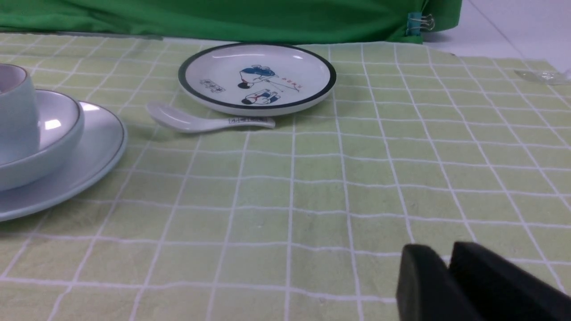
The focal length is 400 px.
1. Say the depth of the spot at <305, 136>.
About 428 millimeters
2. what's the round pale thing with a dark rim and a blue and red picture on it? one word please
plate
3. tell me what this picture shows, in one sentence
a pale tiled surface with some dishes at the left edge, a dark-rimmed plate with a drawing on it and a white utensil towards the back, a green backdrop behind, and dark gripper fingers at the bottom right.
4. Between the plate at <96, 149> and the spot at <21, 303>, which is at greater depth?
The plate at <96, 149>
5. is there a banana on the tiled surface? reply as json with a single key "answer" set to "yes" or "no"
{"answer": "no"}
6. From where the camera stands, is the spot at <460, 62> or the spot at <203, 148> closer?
The spot at <203, 148>
